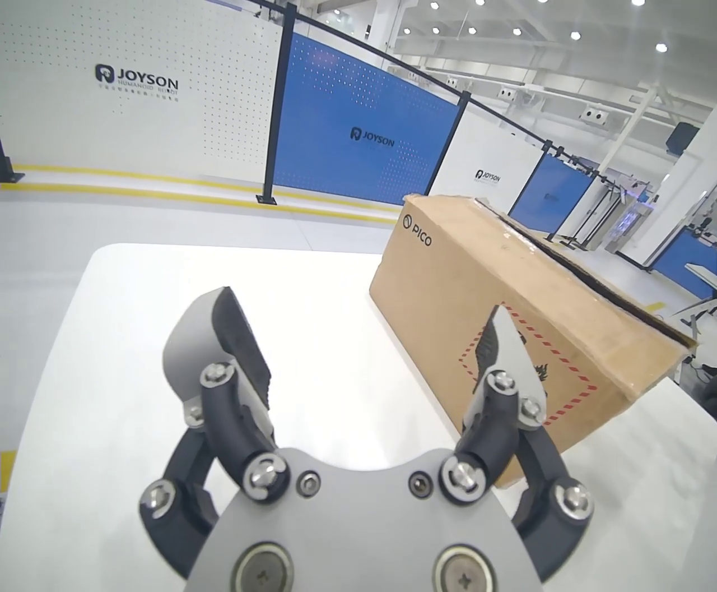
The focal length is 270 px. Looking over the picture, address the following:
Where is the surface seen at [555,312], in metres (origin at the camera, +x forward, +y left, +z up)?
(0.208, -0.151, -0.013)

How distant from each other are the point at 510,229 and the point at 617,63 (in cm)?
663.8

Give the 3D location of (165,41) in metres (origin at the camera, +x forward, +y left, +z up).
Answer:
(1.243, 1.027, 1.305)

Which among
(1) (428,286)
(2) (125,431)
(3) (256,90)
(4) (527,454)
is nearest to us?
(4) (527,454)

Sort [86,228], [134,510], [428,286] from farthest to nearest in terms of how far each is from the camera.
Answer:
[86,228] → [428,286] → [134,510]

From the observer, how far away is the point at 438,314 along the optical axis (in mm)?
302

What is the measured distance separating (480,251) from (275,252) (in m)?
0.323

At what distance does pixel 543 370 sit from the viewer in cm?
20.6

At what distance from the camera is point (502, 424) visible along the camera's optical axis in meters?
0.073

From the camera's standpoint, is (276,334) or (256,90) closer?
(276,334)

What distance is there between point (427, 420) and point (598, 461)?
24.5cm

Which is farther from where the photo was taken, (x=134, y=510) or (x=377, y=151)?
(x=377, y=151)

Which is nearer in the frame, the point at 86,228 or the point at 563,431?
the point at 563,431

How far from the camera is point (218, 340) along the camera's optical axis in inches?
3.38

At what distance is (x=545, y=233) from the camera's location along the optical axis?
3729 mm

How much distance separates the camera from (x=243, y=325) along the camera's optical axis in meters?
0.108

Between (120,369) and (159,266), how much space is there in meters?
0.159

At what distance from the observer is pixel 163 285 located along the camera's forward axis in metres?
0.319

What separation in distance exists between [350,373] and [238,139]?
6.430 ft

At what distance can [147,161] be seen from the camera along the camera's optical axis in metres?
1.574

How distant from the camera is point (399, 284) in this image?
0.360 metres

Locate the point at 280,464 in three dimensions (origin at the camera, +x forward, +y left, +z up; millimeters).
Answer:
(59, 19, -38)

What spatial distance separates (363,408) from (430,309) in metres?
0.133
